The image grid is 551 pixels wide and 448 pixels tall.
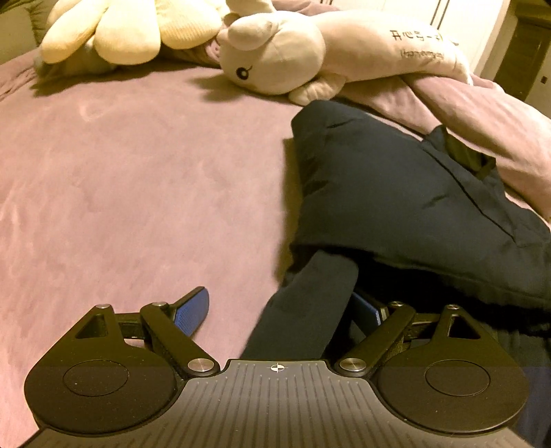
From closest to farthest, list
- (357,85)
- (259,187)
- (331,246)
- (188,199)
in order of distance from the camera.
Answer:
(331,246), (188,199), (259,187), (357,85)

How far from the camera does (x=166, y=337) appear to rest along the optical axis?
7.2 centimetres

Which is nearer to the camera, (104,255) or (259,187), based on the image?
(104,255)

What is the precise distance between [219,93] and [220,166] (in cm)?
20.3

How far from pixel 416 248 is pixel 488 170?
387 millimetres

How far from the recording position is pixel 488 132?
0.37 m

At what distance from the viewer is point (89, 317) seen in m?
0.08

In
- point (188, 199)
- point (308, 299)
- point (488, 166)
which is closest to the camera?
point (308, 299)

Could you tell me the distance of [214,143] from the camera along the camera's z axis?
281 millimetres

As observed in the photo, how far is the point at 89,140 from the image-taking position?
0.24m

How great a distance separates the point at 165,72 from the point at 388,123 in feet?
1.50

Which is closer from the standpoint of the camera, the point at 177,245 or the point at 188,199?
the point at 177,245

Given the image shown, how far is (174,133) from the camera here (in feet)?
0.92

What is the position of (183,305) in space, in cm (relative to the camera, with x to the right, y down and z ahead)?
(-4.3, 3.5, 11.1)

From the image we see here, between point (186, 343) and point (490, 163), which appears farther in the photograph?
point (490, 163)

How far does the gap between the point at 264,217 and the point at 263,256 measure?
41 millimetres

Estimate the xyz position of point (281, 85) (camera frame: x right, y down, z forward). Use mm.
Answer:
(9, -238, 385)

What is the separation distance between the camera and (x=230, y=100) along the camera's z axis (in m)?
0.36

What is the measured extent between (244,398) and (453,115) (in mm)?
571

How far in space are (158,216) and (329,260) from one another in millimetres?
142

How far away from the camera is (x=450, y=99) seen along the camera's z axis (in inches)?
15.42

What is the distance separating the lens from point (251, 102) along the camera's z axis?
14.69 inches

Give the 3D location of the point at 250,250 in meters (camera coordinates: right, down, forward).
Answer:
(-0.020, 0.017, 0.199)
